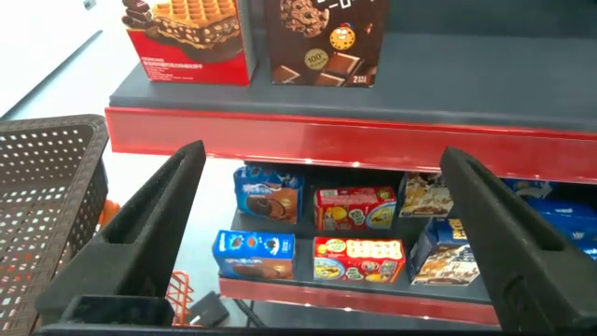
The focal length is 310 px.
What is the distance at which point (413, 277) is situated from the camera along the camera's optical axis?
1.757ft

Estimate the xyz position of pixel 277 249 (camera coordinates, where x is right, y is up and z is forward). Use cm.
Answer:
(-3.5, -13.2, 52.1)

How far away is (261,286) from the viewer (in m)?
0.564

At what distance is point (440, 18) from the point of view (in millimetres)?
323

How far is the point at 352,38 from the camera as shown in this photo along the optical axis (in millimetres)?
235

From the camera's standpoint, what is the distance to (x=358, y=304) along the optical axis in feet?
1.844

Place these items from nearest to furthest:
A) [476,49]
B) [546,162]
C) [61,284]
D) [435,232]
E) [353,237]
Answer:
[61,284] < [546,162] < [476,49] < [435,232] < [353,237]

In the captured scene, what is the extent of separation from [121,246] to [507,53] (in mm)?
357

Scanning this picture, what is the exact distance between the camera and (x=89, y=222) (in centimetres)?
31.3

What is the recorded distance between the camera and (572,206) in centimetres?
50.4

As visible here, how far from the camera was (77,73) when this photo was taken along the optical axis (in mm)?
2022

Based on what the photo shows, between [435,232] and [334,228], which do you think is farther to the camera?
[334,228]

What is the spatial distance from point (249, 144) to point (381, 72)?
135 millimetres

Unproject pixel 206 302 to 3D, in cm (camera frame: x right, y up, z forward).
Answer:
(-28.9, -41.4, 96.2)

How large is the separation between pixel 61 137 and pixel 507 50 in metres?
0.485

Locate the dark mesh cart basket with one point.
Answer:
(42,215)

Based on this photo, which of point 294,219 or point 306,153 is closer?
point 306,153

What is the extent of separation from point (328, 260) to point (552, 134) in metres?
0.368
